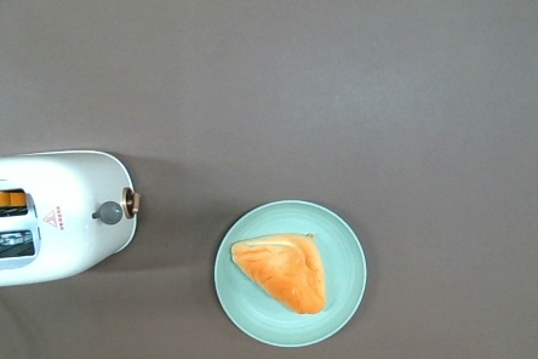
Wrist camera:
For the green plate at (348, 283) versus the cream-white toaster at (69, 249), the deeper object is the green plate.
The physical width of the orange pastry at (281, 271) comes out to 10.2 cm.
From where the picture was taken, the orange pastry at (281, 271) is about 59.3 cm away.
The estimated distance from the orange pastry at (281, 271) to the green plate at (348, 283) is 10.0 cm.
